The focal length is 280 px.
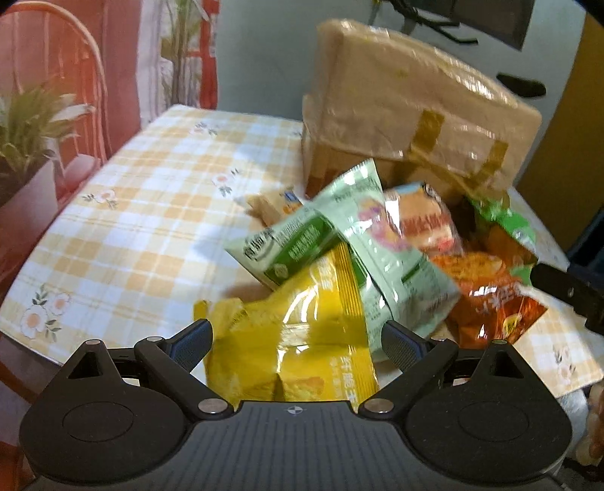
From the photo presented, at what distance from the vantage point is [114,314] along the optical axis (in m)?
0.211

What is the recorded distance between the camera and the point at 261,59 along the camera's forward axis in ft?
3.481

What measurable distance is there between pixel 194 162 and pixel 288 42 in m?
1.132

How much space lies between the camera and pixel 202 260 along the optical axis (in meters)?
0.268

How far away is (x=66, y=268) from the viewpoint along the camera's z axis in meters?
0.228

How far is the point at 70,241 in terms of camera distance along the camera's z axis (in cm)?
25.2

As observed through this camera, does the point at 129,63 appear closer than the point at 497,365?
No

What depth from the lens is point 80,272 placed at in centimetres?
23.0

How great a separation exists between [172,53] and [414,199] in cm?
62.1

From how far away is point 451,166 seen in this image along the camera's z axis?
11.75 inches

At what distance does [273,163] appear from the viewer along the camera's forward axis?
409 millimetres

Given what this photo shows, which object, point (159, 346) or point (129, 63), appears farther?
point (129, 63)

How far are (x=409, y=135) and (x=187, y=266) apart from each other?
0.273 meters

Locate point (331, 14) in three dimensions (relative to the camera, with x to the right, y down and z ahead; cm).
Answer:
(18.8, -128.0, 108.4)

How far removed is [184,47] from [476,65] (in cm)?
138.7

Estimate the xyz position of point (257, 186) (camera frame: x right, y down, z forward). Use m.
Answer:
(-0.051, -0.091, 0.363)

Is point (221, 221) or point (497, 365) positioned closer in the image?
point (497, 365)
